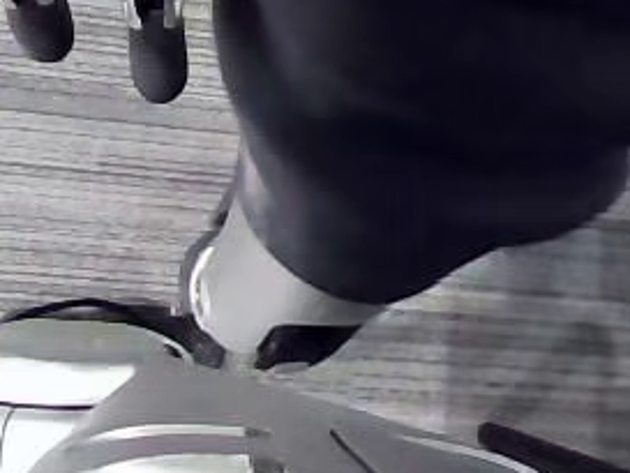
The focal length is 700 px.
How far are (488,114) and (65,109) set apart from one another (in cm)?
56.6

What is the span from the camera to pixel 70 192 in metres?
0.584

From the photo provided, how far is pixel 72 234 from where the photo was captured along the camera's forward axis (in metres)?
0.585

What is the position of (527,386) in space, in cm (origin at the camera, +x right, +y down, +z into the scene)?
(18.2, 13.0, 65.2)

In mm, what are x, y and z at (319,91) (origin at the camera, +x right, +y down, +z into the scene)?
(0, -16, 77)

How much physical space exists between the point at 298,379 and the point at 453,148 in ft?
1.731

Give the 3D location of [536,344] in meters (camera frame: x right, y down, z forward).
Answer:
(0.192, 0.094, 0.656)

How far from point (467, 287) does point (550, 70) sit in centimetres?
58.6

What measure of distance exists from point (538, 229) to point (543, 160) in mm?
14

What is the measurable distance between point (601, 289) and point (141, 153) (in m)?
0.429

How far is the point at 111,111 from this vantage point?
1.925ft

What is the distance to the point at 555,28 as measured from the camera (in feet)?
0.205

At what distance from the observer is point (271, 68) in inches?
3.05

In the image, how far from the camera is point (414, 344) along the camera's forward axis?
0.622 m

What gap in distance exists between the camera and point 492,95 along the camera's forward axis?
2.79 inches

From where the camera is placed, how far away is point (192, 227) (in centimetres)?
60.1

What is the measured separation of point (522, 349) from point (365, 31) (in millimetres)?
620

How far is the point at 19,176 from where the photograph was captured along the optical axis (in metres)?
0.575
